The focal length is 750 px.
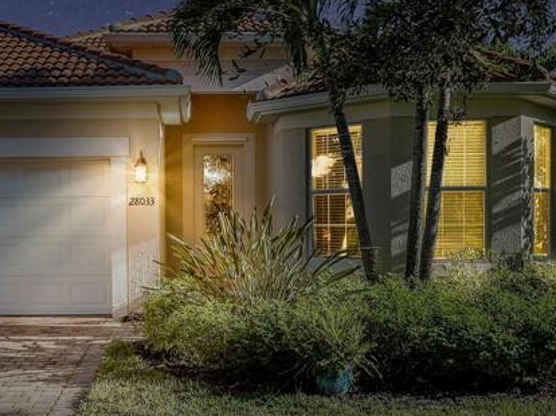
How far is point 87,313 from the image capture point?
10965 millimetres

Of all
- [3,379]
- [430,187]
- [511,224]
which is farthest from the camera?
[511,224]

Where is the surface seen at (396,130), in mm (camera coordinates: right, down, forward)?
(1669, -1126, 11292)

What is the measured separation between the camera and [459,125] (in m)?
11.5

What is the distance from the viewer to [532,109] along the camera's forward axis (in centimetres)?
1173

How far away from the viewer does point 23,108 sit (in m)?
10.7

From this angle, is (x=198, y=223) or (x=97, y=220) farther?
(x=198, y=223)

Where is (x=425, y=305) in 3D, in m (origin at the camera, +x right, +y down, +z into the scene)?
(1.34, 0.92, 7.32)

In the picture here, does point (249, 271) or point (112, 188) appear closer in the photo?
point (249, 271)

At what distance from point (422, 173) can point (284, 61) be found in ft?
17.8

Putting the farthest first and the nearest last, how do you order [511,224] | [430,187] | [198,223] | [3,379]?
1. [198,223]
2. [511,224]
3. [430,187]
4. [3,379]

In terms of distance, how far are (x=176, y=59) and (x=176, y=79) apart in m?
3.80

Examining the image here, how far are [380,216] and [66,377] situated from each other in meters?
5.80

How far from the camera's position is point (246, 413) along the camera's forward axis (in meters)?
5.85

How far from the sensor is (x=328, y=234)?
12.3m

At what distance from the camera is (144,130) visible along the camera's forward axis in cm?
1098

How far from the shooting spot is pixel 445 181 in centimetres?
1161

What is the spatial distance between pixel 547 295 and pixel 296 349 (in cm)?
291

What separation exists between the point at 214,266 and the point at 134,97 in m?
3.56

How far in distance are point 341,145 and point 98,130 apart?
12.0 ft

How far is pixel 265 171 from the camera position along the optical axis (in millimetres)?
13869

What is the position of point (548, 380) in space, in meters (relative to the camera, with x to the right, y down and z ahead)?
(2.36, 1.54, 7.12)

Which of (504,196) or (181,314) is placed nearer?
(181,314)
